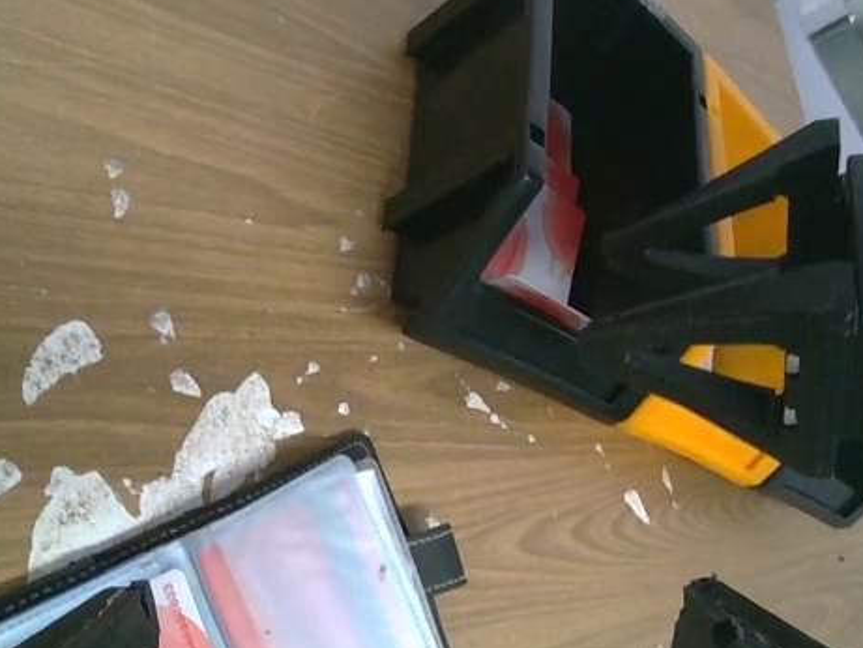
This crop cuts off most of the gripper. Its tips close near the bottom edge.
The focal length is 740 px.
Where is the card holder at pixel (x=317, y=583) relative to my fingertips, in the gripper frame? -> left: 2.8 centimetres; down: 8.0 centimetres; forward: 9.8 centimetres
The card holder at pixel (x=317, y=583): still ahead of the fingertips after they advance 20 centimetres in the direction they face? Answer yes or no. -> no
